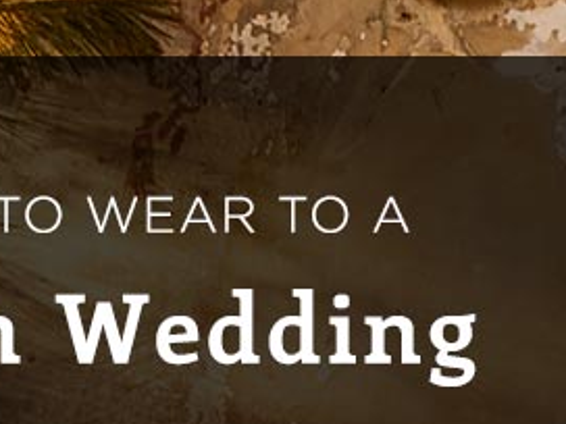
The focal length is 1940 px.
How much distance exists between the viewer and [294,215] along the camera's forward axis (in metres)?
3.00

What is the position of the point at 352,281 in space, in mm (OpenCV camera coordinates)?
(106, 106, 2972)

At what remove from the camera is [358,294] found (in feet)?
9.73

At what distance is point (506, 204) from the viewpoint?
2.92 meters

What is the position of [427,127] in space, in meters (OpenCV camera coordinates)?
(0.22, -0.13, 2.96)

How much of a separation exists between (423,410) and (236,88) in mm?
575

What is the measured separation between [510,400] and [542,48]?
0.53 meters

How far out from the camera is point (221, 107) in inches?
119

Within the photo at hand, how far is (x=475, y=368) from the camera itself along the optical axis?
9.53ft

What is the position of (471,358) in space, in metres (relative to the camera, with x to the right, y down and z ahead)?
(0.28, 0.22, 2.91)

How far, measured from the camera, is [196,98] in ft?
9.97

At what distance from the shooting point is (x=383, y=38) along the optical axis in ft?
9.75

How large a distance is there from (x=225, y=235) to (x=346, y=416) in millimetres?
336

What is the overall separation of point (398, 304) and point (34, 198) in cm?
59

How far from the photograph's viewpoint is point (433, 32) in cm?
296

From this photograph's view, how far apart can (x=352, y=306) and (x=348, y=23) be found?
0.43m

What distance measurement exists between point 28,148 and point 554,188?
2.69 ft

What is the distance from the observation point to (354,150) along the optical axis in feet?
9.79
